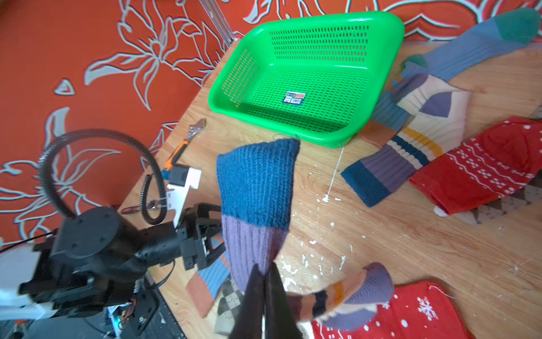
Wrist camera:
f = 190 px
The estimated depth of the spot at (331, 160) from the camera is 38.5 cm.
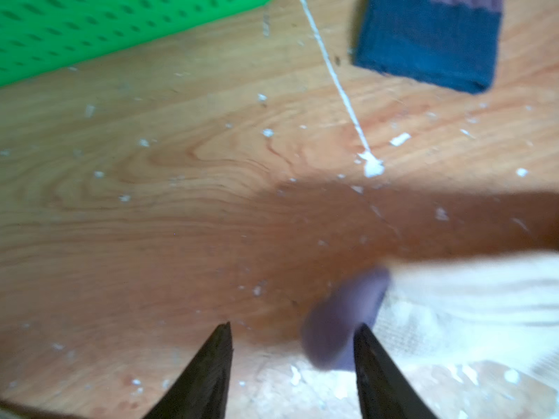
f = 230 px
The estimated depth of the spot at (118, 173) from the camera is 12.2 cm.
